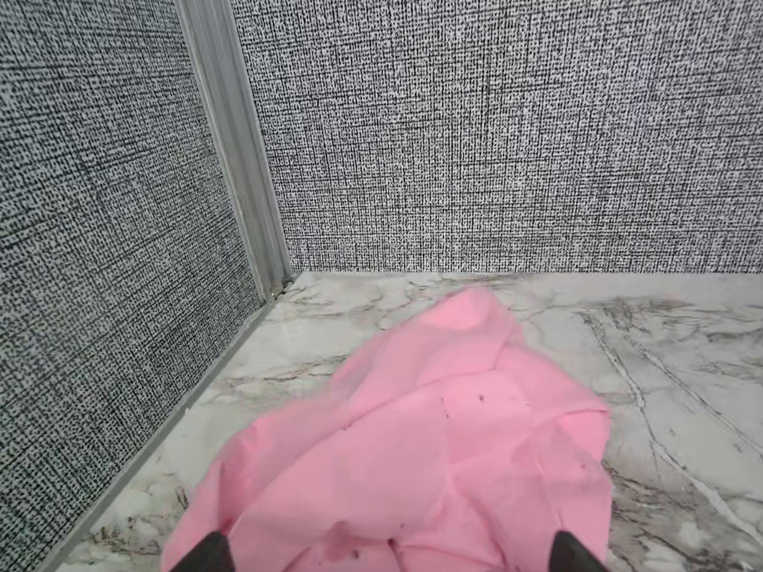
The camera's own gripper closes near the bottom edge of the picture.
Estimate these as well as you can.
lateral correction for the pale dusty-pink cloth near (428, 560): right
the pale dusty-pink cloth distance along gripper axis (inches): 2.3
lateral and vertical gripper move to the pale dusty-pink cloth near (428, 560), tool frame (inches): 0.9 right; 3.4 down
